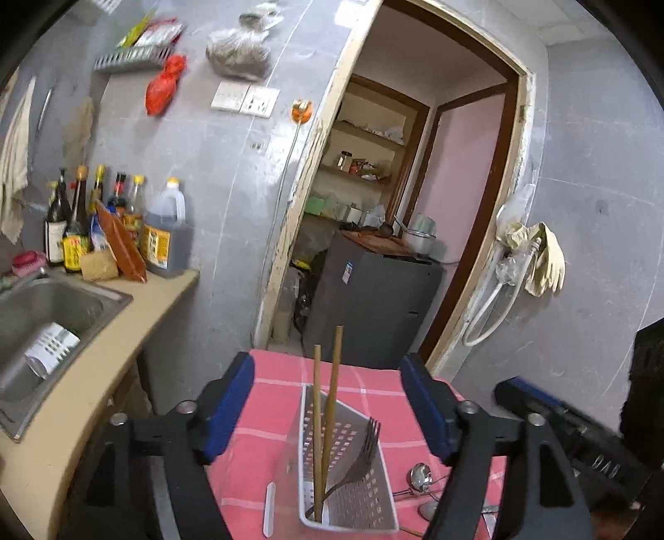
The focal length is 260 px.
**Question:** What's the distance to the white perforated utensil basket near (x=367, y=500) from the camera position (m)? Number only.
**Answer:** 0.160

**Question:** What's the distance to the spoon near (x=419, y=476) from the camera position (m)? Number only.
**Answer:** 0.271

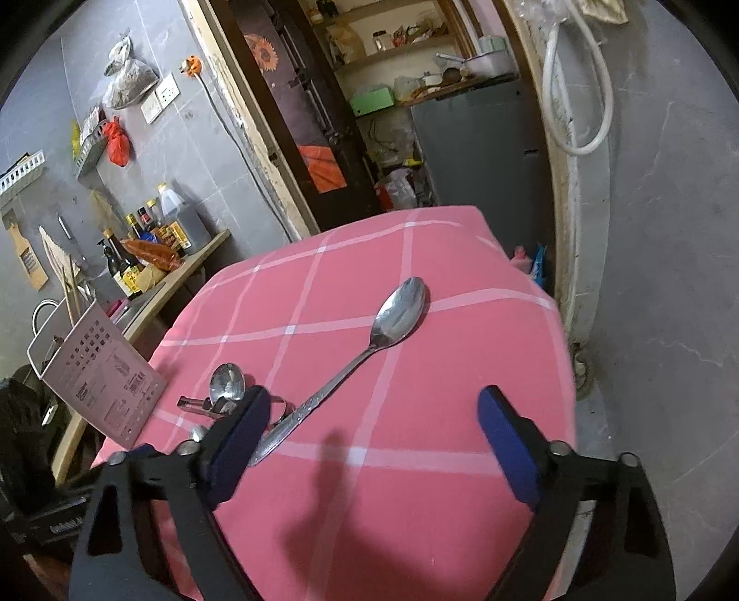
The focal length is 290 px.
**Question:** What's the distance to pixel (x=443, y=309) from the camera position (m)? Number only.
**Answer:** 0.179

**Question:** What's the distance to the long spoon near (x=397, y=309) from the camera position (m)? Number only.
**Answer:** 0.182

